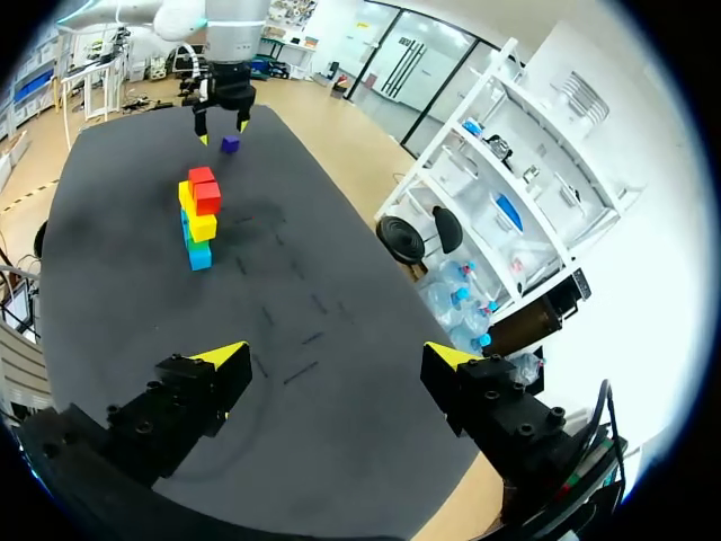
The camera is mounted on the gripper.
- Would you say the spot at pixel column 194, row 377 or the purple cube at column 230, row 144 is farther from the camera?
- The purple cube at column 230, row 144
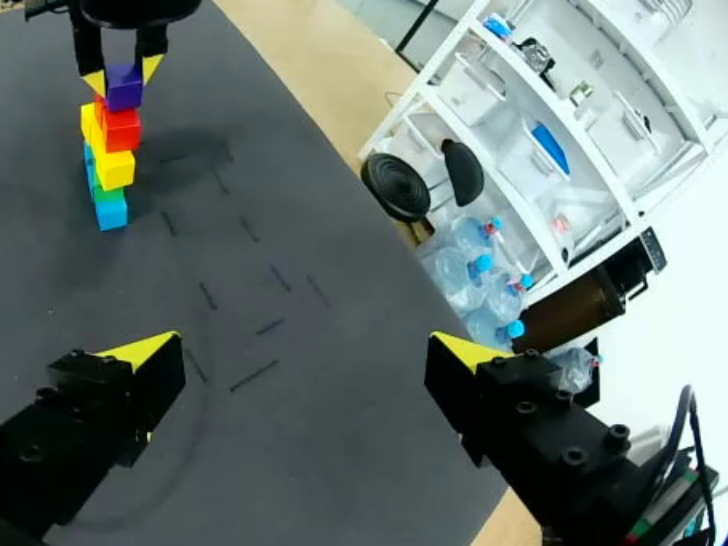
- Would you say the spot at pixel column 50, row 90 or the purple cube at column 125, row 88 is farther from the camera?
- The spot at pixel column 50, row 90
